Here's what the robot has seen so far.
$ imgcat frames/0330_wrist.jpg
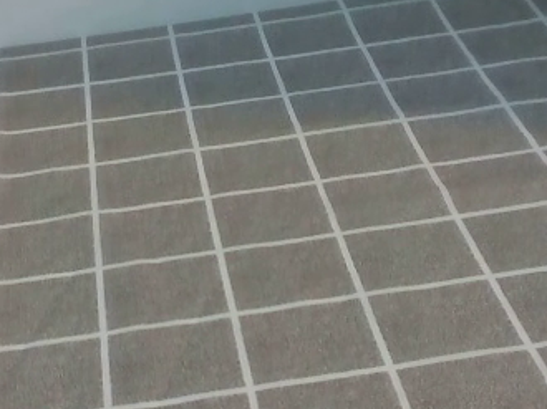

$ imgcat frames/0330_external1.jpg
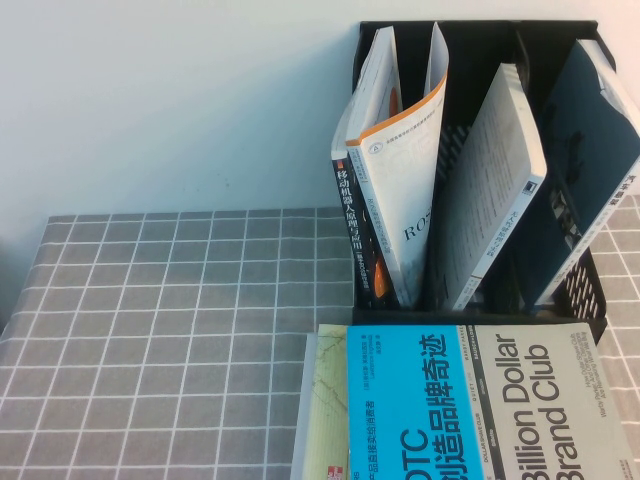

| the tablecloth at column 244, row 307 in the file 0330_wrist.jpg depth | 39 cm |
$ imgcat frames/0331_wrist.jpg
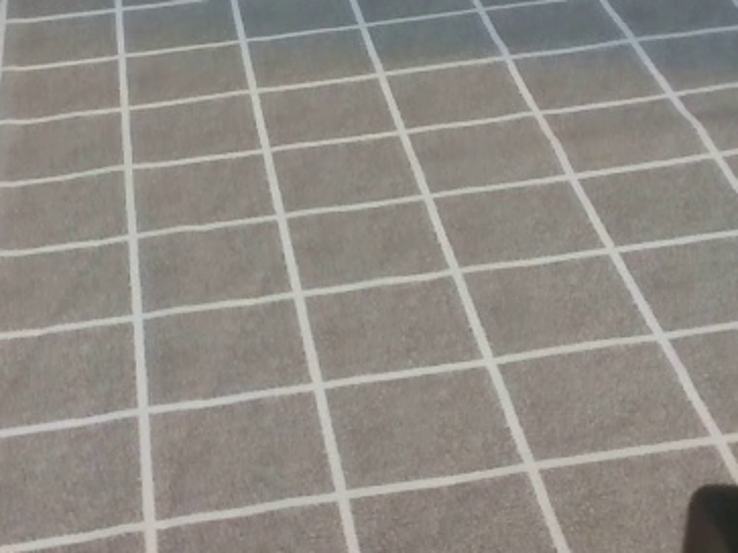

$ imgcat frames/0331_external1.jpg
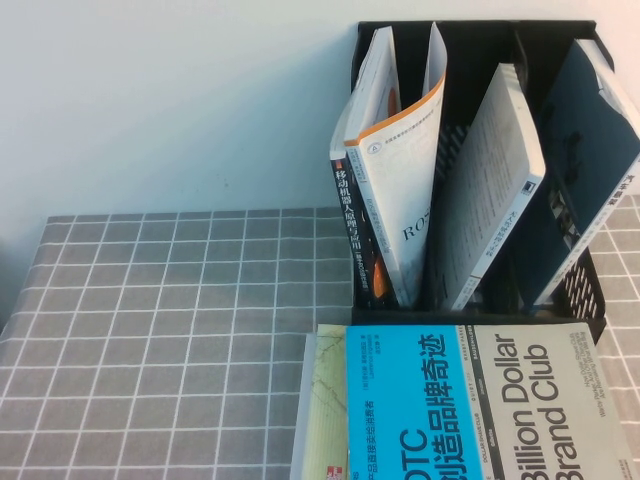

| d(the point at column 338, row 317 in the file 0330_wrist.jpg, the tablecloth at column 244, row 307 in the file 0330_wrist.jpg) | 4 cm |
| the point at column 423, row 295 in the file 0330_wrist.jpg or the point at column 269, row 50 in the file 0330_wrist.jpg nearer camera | the point at column 423, row 295 in the file 0330_wrist.jpg |
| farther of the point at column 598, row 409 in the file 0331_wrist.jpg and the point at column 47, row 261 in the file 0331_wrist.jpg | the point at column 47, row 261 in the file 0331_wrist.jpg |
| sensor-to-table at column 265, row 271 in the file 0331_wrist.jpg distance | 40 cm |
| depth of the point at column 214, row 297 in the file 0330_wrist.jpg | 40 cm |
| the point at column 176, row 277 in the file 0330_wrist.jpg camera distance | 41 cm |
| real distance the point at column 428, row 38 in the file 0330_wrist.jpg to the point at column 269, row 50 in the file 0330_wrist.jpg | 9 cm |
